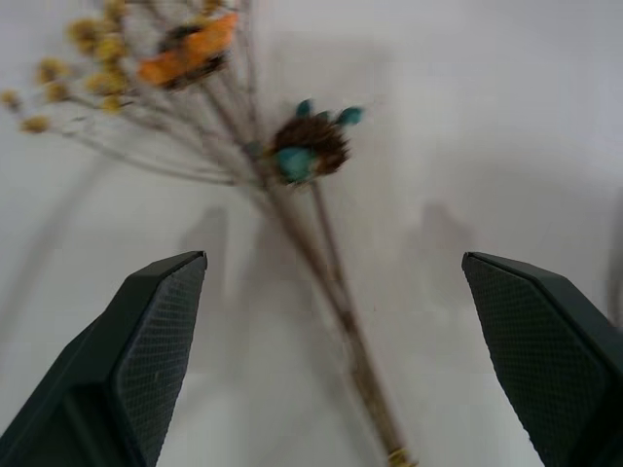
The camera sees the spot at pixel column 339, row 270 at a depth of 140 mm.
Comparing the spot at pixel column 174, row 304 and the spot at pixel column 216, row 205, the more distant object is the spot at pixel column 216, row 205.
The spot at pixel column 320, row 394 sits 129 mm from the camera.
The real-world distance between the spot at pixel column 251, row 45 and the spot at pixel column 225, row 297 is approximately 102 mm.
